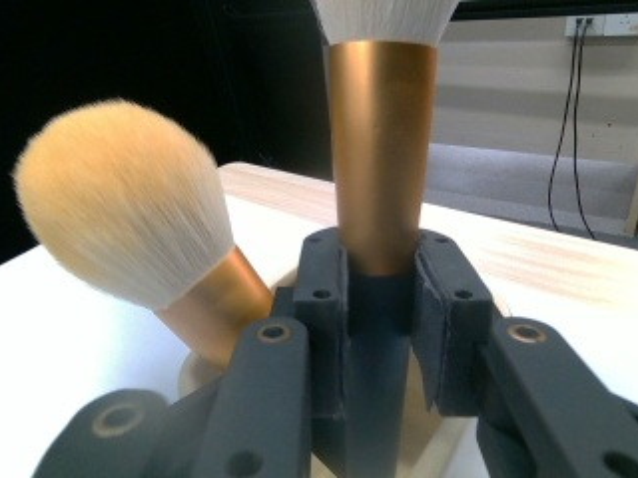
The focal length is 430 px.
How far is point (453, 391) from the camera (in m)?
0.08
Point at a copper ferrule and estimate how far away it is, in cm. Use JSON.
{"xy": [381, 150], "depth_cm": 8.4}
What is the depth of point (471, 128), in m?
1.41
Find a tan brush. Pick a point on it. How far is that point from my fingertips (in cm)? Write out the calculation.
Where the fingertips would meet: at (372, 263), depth: about 11.2 cm
Tan brush: at (126, 243), depth: about 10.1 cm
Ahead = object depth - fingertip depth = 10.1 - 11.2 = -1.1 cm
Right of the fingertips: about -5.8 cm
Down from the fingertips: about -0.5 cm
Straight-line distance = sqrt(ahead^2 + right^2 + down^2) = sqrt((-1.1)^2 + (-5.8)^2 + (-0.5)^2) = 5.9 cm
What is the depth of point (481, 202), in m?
1.54
